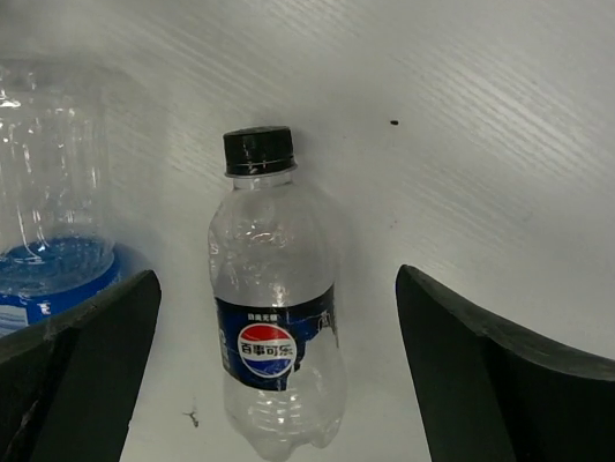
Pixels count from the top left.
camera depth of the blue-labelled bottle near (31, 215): 19.9 cm
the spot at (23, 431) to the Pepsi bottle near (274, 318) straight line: 12.5 cm
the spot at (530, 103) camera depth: 20.4 cm
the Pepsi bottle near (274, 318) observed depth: 19.5 cm
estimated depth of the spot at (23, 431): 7.4 cm
